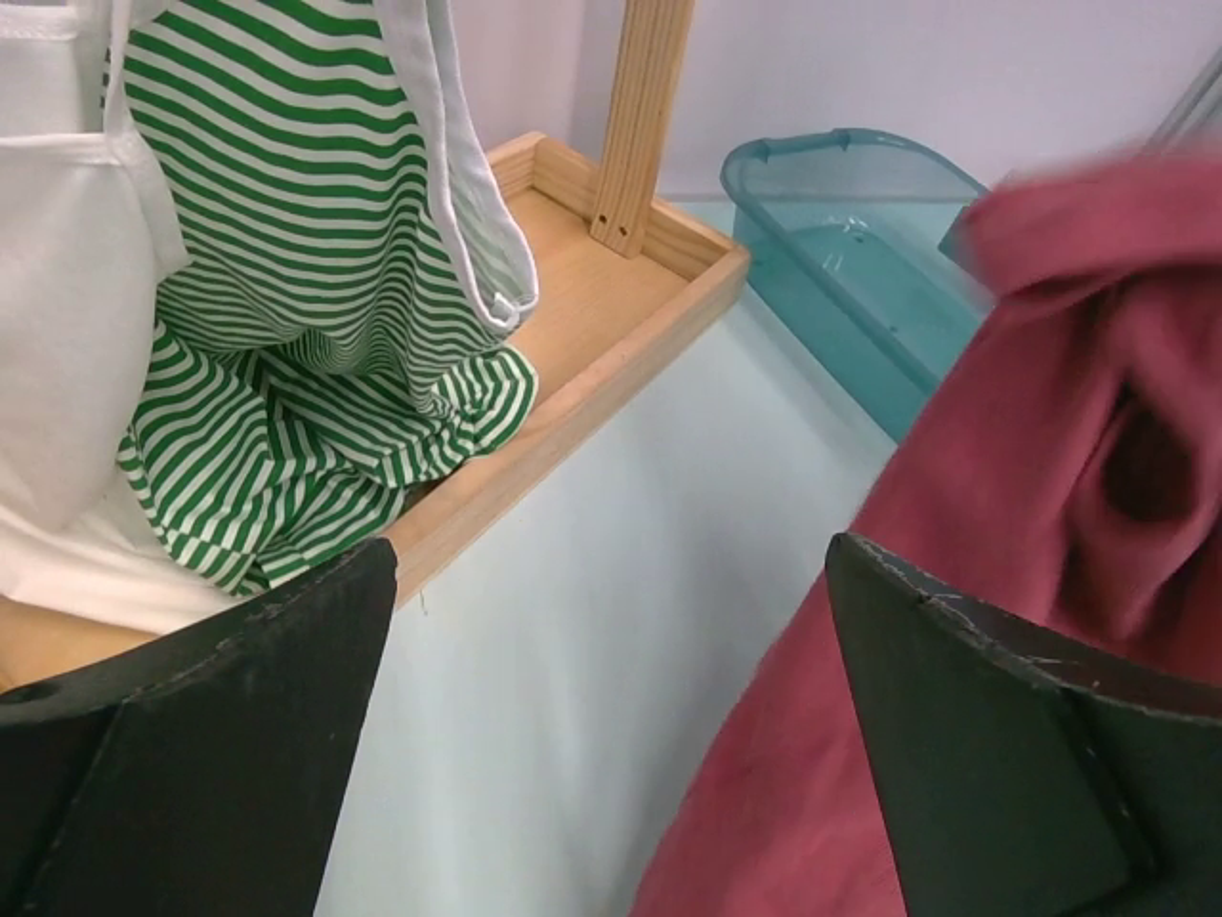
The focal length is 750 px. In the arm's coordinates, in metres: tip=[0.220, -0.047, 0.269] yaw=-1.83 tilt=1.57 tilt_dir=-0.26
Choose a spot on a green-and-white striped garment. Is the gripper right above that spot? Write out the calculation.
Green-and-white striped garment: at (329, 373)
Where the gripper would land: (531, 850)
Gap right in the image: about -0.121 m
Gap up in the image: about 0.191 m
Image right, in the arm's axes = (cos(yaw), sin(yaw)) = (cos(-1.83), sin(-1.83)) = (-0.256, -0.967)
Image up, in the arm's axes = (-sin(yaw), cos(yaw)) = (0.967, -0.256)
Move = gap right * image right + gap up * image up = -0.121 * (-0.256, -0.967) + 0.191 * (0.967, -0.256) = (0.216, 0.068) m
Goal = tip + move = (0.220, -0.047) + (0.216, 0.068) = (0.436, 0.021) m
Distance to move = sqrt(0.216^2 + 0.068^2) = 0.226 m
Lined up (within 0.02 m)? 0.226 >= 0.02, so no
